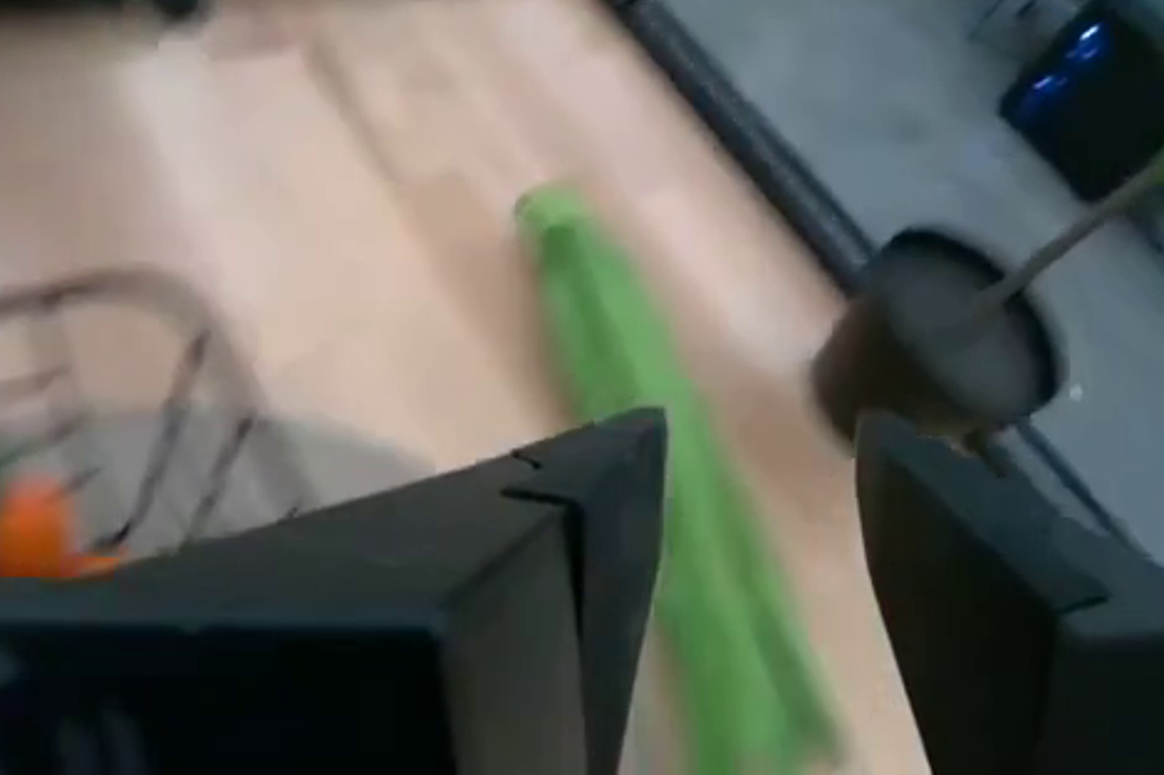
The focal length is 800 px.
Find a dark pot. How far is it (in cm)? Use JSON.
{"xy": [925, 370], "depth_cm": 41.2}
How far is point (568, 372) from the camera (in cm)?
40.6
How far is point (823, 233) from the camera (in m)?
0.56
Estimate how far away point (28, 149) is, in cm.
36.2
